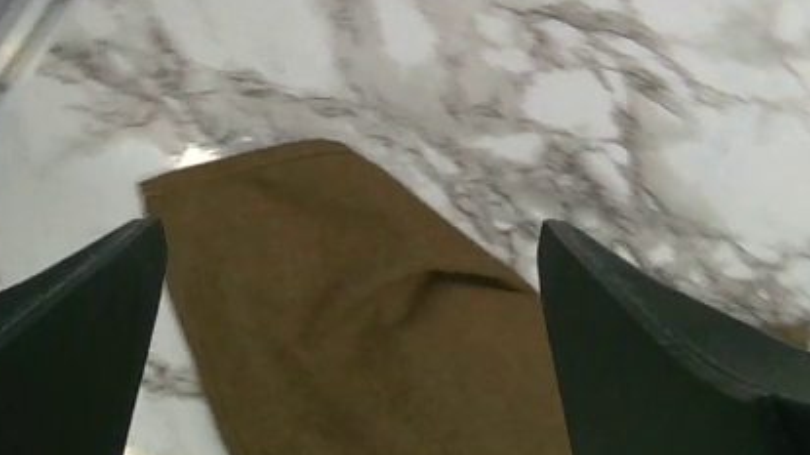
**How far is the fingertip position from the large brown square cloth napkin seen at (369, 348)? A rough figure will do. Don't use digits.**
Twenty-six centimetres.

